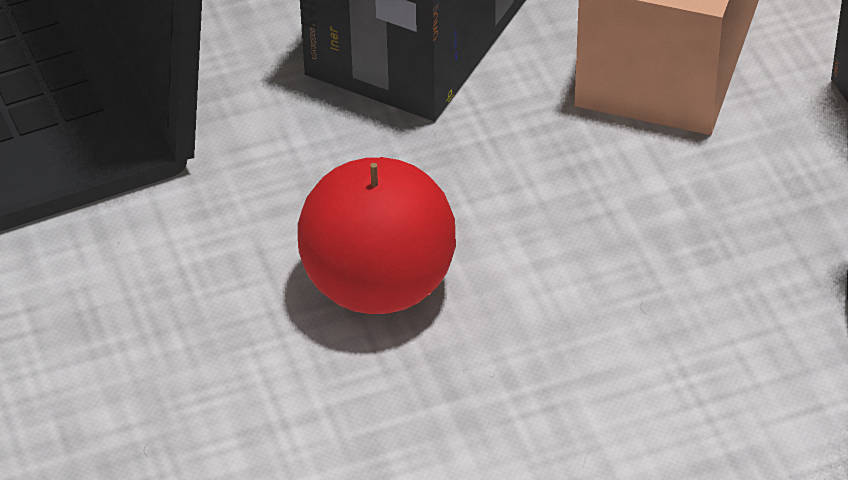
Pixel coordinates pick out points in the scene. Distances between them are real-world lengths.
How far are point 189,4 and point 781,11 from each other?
26.9 cm

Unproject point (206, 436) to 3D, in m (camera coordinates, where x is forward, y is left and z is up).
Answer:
(0.946, 0.079, -0.072)

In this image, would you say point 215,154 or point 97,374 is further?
point 215,154

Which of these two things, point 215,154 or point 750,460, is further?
point 215,154

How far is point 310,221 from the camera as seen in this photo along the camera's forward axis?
0.959 meters

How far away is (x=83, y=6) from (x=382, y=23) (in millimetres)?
140

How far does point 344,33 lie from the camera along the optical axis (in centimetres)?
104.4

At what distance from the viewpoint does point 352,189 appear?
3.130 ft

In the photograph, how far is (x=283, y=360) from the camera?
3.181 ft

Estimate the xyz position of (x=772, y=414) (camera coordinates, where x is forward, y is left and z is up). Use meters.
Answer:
(0.949, -0.128, -0.064)

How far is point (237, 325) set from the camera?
0.982 m

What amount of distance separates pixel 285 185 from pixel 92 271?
8.6cm

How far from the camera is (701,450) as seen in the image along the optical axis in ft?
3.077

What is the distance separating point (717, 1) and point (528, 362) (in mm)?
162

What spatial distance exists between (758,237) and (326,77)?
0.192 meters

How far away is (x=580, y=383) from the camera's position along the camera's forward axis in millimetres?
960

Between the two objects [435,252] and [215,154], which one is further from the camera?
[215,154]

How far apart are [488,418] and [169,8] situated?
19.9 cm

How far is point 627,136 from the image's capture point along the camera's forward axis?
1047 millimetres

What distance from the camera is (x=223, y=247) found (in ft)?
3.311

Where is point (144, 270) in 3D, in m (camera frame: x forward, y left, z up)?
(1.002, 0.108, -0.012)
